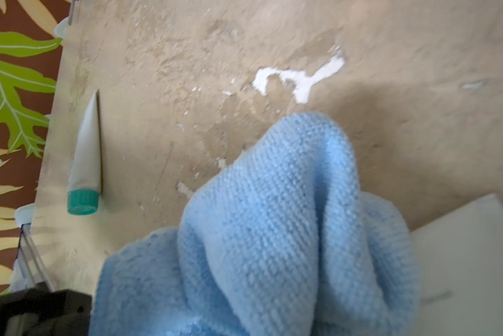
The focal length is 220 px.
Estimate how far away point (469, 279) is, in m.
0.084
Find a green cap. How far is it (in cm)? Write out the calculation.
Pixel: (82, 202)
Endpoints: (83, 188), (83, 215)
Apparent size = 215 - 188 = 27 px
Physical size ≈ 2.9 cm
Distance from the camera = focal length × physical size / apparent size = 220 × 2.9 / 27 = 23.6 cm
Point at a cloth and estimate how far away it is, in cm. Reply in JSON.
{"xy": [269, 228], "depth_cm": 6.9}
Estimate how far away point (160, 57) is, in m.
0.226
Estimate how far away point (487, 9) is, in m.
0.088
